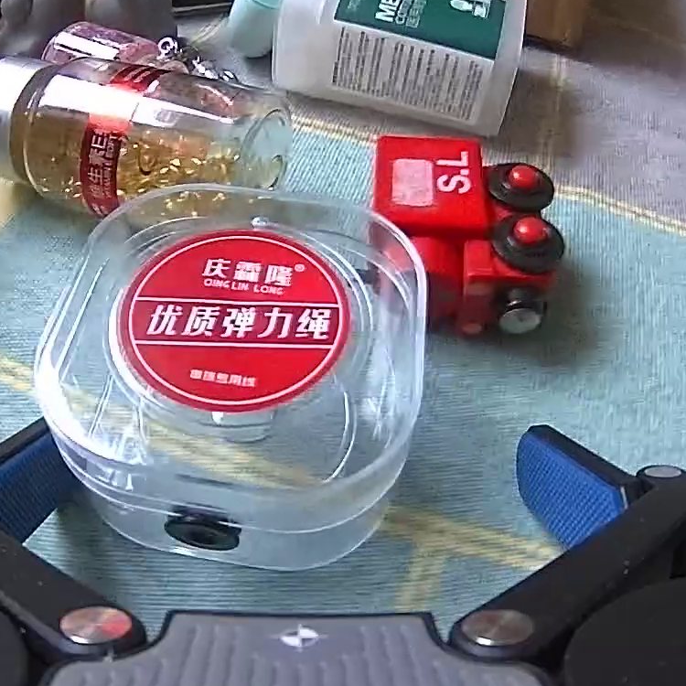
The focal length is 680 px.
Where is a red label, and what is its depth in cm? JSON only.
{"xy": [228, 322], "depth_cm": 12.9}
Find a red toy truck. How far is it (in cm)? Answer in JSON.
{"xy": [492, 256], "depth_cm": 16.4}
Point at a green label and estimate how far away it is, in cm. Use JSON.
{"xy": [446, 8], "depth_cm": 21.6}
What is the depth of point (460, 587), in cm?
13.2
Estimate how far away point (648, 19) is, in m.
0.32
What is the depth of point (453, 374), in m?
0.17
